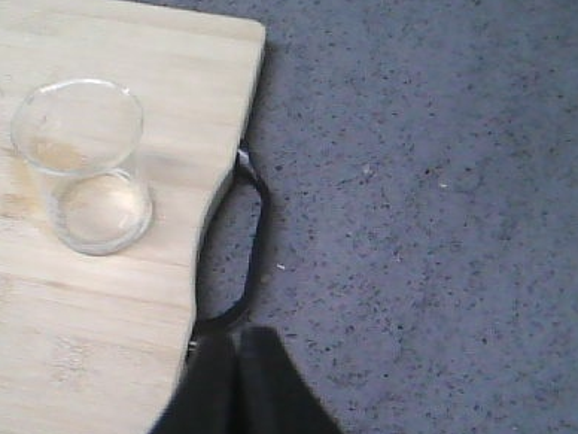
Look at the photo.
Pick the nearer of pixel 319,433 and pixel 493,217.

pixel 319,433

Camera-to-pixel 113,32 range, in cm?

38.3

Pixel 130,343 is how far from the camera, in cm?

28.6

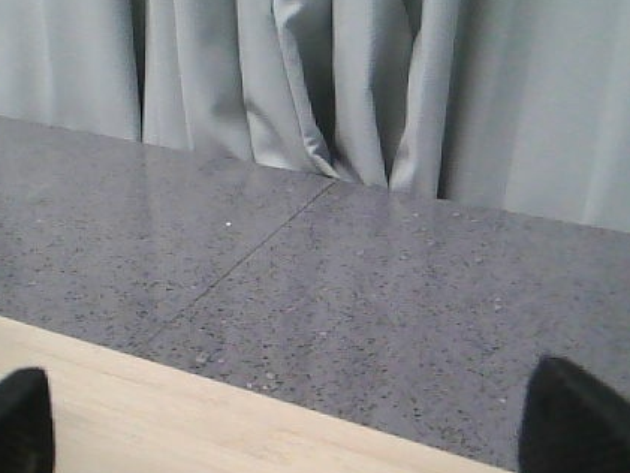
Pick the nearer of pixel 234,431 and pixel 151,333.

pixel 234,431

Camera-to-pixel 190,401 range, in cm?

30.5

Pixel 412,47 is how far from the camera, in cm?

58.3

